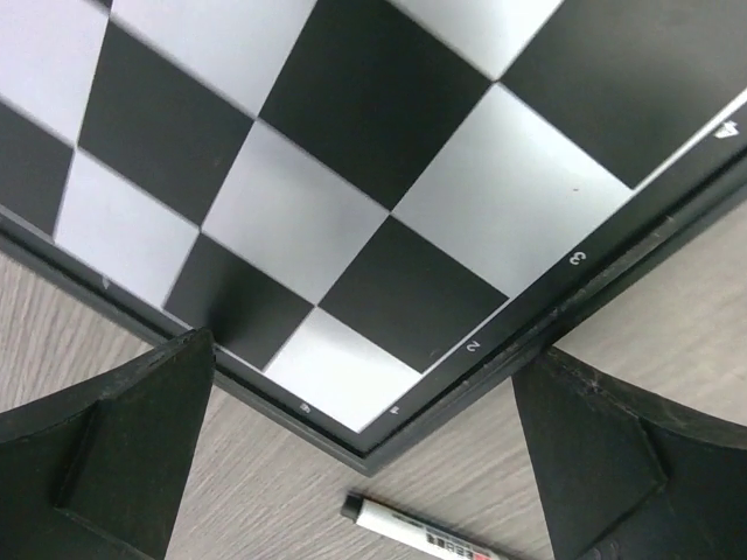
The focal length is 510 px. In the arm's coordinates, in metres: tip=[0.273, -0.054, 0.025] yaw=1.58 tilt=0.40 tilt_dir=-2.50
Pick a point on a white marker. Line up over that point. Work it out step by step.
White marker: pixel (371, 516)
Spot straight below the gripper: (368, 326)
Error right in the image ≈ 0.001 m
Error up in the image ≈ -0.099 m
Image right, in the arm's axes = (cos(yaw), sin(yaw)) = (cos(1.58), sin(1.58)) = (-0.009, 1.000)
Image up, in the arm's axes = (-sin(yaw), cos(yaw)) = (-1.000, -0.009)
Move = error right * image right + error up * image up = 0.001 * (-0.009, 1.000) + (-0.099) * (-1.000, -0.009) = (0.099, 0.002) m
Goal = tip + move = (0.273, -0.054) + (0.099, 0.002) = (0.372, -0.052) m
Distance to move = sqrt(0.099^2 + 0.002^2) = 0.099 m
Lined up before the move (within 0.02 m)? 0.099 >= 0.02, so no
